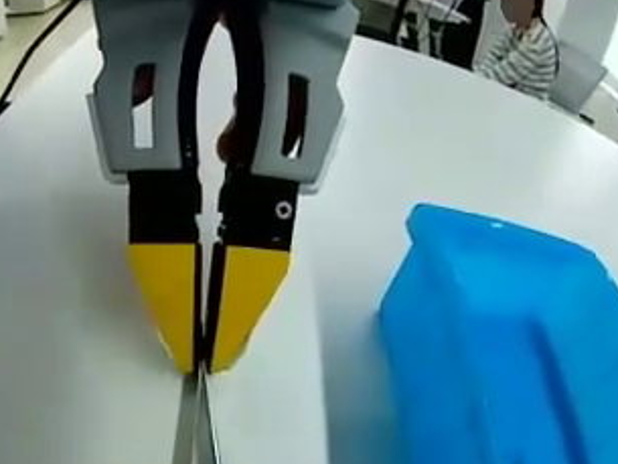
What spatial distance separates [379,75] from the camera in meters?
0.48

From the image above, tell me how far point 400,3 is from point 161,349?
6.272 feet

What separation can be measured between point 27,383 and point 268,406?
8.6cm

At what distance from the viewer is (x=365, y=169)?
287 mm

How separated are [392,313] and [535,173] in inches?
12.50

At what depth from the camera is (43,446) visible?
10.2 centimetres

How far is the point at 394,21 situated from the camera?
178.6cm

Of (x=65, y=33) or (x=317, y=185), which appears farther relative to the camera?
(x=65, y=33)

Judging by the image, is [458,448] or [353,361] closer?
[458,448]

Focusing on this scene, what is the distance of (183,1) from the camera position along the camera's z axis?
4.44 inches

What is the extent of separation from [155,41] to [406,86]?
409mm

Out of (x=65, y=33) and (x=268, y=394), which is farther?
(x=65, y=33)

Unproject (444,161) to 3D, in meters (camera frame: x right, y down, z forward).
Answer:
(0.113, -0.059, 0.337)

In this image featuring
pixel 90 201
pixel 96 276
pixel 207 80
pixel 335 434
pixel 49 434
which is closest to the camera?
pixel 49 434

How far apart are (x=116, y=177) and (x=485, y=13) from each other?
240.9cm

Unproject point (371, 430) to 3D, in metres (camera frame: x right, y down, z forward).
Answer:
(0.026, 0.070, 0.143)

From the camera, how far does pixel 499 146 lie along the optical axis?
1.362 ft

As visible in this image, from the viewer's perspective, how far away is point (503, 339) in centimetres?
19.5

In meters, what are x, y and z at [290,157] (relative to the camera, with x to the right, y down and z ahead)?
(-0.005, -0.023, 0.132)

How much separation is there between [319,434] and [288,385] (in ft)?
0.07

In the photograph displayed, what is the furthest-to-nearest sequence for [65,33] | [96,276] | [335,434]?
[65,33], [96,276], [335,434]

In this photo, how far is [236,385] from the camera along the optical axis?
0.14 m

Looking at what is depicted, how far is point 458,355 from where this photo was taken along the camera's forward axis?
0.399 feet
